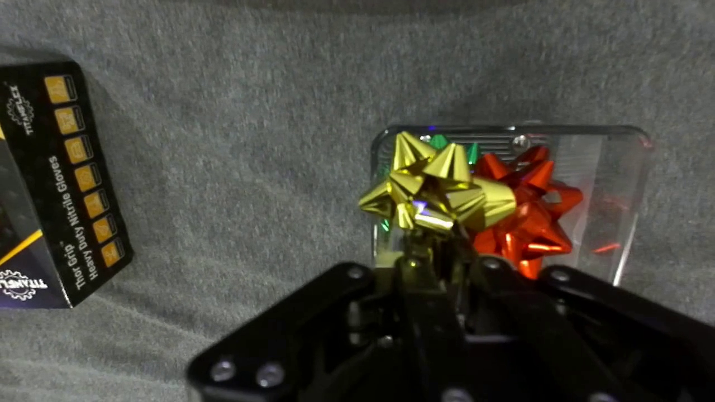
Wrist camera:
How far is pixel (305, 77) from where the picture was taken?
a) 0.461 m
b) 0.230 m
b)
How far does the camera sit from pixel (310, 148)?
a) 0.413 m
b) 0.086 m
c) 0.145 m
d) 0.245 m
d)
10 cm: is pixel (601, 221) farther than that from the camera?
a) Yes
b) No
a)
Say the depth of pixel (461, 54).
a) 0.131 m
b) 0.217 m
b)
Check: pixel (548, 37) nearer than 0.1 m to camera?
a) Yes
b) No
b)
